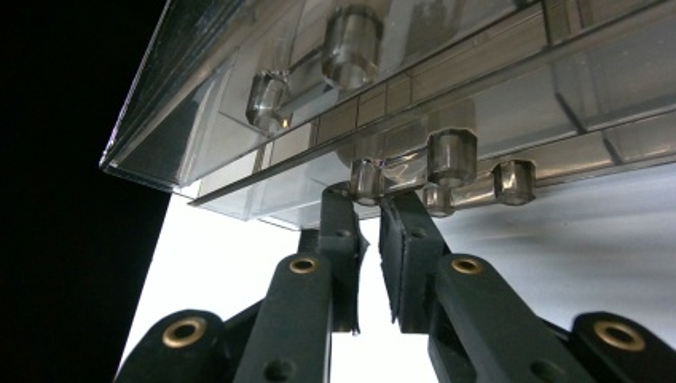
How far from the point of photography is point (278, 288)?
0.06 m

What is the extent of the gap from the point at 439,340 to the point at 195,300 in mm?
254

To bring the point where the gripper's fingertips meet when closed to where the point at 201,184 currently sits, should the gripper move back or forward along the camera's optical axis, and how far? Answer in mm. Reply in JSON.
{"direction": "forward", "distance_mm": 27}

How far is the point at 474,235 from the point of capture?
0.395 feet

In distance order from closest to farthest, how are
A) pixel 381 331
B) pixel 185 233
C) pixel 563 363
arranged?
pixel 563 363 → pixel 381 331 → pixel 185 233

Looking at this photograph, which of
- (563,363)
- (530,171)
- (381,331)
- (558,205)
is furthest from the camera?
(381,331)

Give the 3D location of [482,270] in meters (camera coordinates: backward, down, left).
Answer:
(-0.067, 0.015, -0.028)

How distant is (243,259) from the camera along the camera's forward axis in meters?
0.24

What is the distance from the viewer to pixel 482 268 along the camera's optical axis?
2.65 inches

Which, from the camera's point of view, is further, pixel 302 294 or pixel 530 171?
pixel 530 171

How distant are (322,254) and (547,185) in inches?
3.02

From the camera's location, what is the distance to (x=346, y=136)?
0.257 ft

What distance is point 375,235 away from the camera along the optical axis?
6.20 inches

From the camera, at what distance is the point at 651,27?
0.152ft

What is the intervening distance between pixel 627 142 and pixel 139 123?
110 millimetres

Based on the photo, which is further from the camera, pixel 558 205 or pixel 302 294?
pixel 558 205

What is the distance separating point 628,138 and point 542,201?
4.3 centimetres

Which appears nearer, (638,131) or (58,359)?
(638,131)

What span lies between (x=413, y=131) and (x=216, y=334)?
5.3 centimetres

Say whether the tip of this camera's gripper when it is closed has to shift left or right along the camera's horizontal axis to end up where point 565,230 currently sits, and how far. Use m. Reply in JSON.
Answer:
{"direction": "right", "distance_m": 0.059}

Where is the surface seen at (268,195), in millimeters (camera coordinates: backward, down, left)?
(-130, 1, 25)

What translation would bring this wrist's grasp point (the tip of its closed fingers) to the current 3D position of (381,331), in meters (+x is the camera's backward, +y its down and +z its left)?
(-0.027, 0.048, -0.009)

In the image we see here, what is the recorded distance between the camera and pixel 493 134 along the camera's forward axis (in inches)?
2.81

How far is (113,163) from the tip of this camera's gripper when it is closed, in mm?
90

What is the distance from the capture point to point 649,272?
8.6cm

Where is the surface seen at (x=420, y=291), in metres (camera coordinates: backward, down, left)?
(-0.076, 0.022, -0.018)
